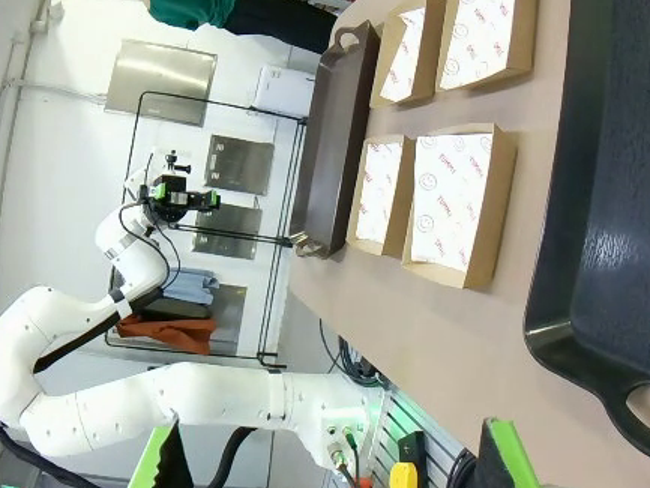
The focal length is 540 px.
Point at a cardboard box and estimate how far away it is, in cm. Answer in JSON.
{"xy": [466, 161], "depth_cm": 47.8}
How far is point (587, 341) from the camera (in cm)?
33.4
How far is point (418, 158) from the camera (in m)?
0.552
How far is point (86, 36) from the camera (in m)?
3.877
